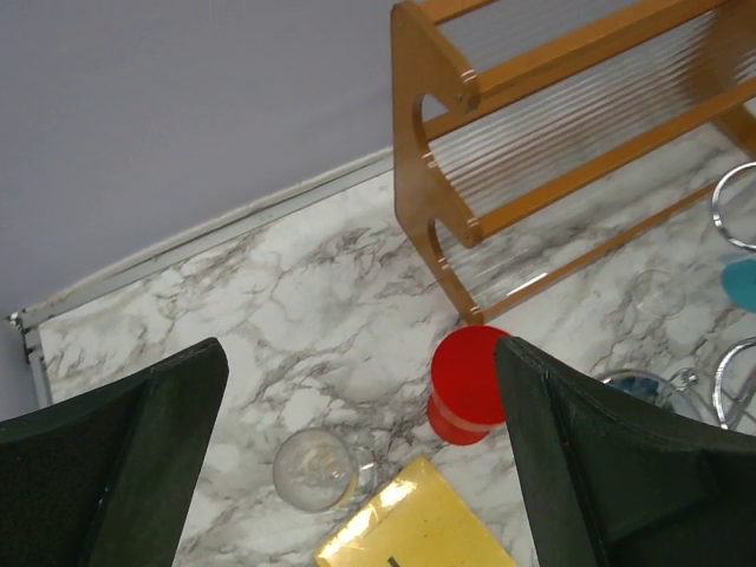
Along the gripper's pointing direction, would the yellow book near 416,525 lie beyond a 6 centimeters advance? No.
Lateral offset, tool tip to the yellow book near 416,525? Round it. It comes to 4 centimeters to the right.
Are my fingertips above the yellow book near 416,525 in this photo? Yes.
